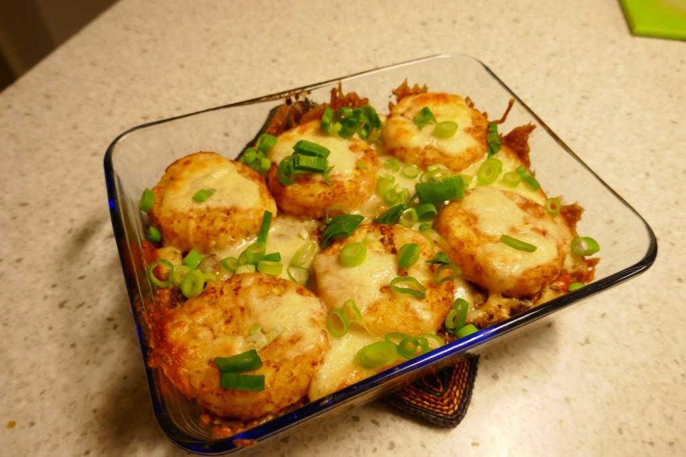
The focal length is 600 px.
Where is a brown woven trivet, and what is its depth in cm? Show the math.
Pixel: (439, 394)
Endpoints: (402, 410), (475, 377)
Size in the image = √((475 - 402)² + (410 - 377)²) = 80 px
True size ≈ 3.8 cm
Distance = focal length × true size / size in the image = 600 × 3.8 / 80 = 28.5 cm
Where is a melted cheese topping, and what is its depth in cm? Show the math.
Pixel: (513, 226)
Endpoints: (467, 195), (548, 262)
Size in the image = √((548 - 467)² + (262 - 195)²) = 105 px
True size ≈ 5.1 cm
Distance = focal length × true size / size in the image = 600 × 5.1 / 105 = 29.1 cm
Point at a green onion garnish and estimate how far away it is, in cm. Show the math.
Pixel: (441, 190)
Endpoints: (418, 193), (463, 187)
Size in the image = √((463 - 418)² + (193 - 187)²) = 45 px
True size ≈ 2.4 cm
Distance = focal length × true size / size in the image = 600 × 2.4 / 45 = 32.0 cm
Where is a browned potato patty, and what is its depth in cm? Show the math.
Pixel: (230, 336)
Endpoints: (154, 355), (325, 330)
Size in the image = √((325 - 154)² + (355 - 330)²) = 173 px
True size ≈ 7.2 cm
Distance = focal length × true size / size in the image = 600 × 7.2 / 173 = 25.0 cm
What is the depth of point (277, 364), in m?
0.247
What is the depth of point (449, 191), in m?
0.308
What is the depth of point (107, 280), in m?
0.340
